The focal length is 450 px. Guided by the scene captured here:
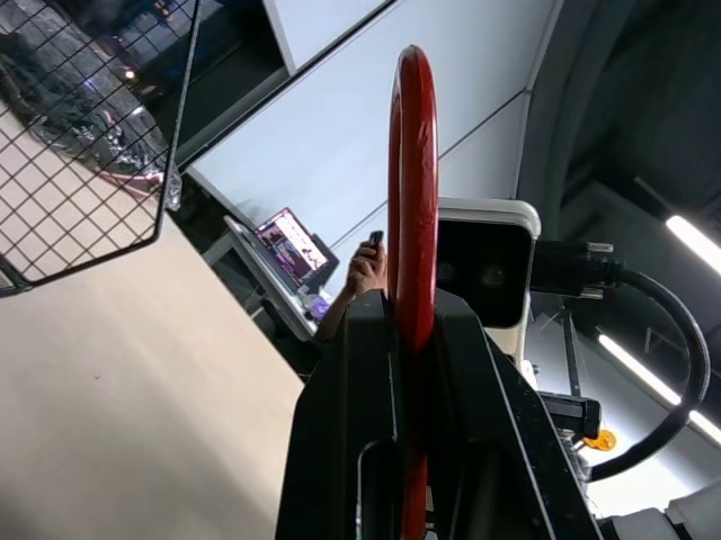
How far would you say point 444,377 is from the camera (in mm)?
64

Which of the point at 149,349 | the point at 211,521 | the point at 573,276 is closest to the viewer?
the point at 573,276

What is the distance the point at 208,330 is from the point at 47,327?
210mm

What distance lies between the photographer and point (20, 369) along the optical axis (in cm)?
19.2

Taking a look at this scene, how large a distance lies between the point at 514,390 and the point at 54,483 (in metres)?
0.183

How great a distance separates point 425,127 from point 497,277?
0.101 meters

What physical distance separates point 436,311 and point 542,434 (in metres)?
0.025

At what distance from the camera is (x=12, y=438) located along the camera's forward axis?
0.165 m

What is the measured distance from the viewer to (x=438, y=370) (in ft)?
0.218

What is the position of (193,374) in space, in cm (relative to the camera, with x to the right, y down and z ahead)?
(-12.9, 8.0, 33.6)

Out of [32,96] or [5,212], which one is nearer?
[5,212]

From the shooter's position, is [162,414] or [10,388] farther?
[162,414]

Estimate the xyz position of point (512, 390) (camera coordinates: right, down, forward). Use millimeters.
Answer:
(22, 18, 65)

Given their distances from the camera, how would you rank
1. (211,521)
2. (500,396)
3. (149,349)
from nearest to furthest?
(500,396), (211,521), (149,349)

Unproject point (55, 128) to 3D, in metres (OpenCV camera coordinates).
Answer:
(-0.275, -0.124, 0.393)

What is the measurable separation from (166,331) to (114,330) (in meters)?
0.065

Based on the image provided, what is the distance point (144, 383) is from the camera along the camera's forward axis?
10.63 inches

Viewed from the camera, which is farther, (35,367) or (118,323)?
(118,323)

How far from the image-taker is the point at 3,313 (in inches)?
8.15

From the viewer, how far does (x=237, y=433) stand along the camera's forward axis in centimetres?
32.9

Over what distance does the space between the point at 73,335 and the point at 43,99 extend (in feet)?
0.870

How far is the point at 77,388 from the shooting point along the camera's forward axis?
8.44 inches

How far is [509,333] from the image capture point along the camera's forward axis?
0.165m
